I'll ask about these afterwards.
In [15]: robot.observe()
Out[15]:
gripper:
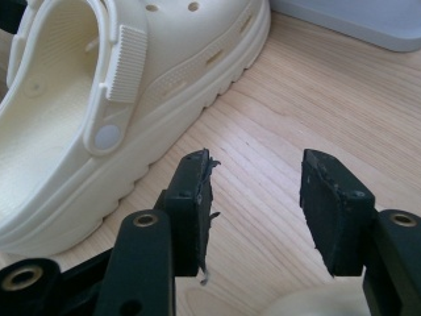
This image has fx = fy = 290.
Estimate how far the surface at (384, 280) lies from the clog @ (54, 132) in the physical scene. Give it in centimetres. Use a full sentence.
In the real scene, the clog @ (54, 132) and the surface at (384, 280) are separated by 20.7 cm, point to point.
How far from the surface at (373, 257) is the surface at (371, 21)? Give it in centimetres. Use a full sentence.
The segment joining the surface at (371, 21) and the surface at (373, 257) has a length of 20.3 cm.
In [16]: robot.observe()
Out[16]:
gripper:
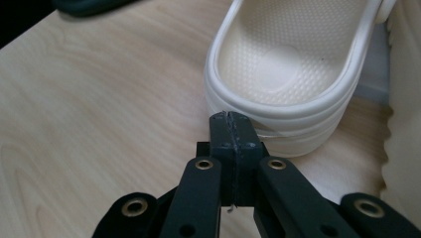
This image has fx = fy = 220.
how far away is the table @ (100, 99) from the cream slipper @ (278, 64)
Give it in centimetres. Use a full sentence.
The cream slipper @ (278, 64) and the table @ (100, 99) sit about 16.7 cm from each other.
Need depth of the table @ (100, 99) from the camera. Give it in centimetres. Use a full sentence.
The camera depth at the table @ (100, 99) is 21.1 cm.
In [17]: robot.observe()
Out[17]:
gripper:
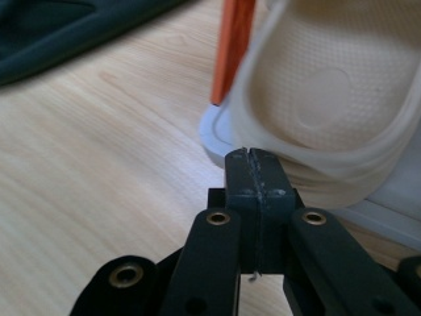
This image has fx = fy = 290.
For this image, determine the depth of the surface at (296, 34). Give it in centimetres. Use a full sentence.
Measured from the camera, the surface at (296, 34) is 14.4 cm away.
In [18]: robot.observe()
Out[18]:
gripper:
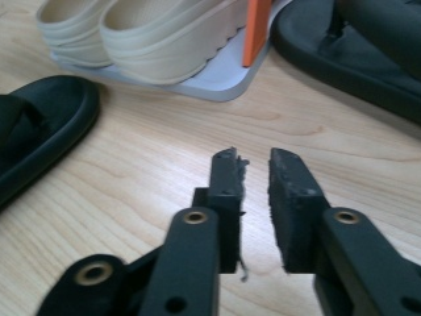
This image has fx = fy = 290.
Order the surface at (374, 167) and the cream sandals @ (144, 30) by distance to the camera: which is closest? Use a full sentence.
Of the surface at (374, 167) and the cream sandals @ (144, 30), nearest the camera position is the surface at (374, 167).
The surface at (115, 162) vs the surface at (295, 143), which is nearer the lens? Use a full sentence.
Between the surface at (115, 162) and the surface at (295, 143), the one that comes first in depth is the surface at (295, 143).
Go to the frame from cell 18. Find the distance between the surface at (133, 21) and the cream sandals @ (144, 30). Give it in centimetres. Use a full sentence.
A straight line from the surface at (133, 21) to the cream sandals @ (144, 30) would be 5.6 cm long.
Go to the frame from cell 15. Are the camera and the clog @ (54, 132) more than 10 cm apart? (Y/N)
Y
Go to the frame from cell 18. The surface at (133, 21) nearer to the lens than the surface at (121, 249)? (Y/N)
N
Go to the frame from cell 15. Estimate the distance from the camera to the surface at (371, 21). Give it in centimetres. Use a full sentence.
The surface at (371, 21) sits 20.4 cm from the camera.
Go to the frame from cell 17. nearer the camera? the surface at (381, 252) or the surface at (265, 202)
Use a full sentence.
Between the surface at (381, 252) and the surface at (265, 202), the one that comes first in depth is the surface at (265, 202).
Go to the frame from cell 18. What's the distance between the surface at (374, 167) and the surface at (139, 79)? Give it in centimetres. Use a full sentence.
Measured in 3D, the distance from the surface at (374, 167) to the surface at (139, 79) is 18.7 cm.
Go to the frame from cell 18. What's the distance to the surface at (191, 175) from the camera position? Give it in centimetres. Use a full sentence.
The surface at (191, 175) sits 20.7 cm from the camera.
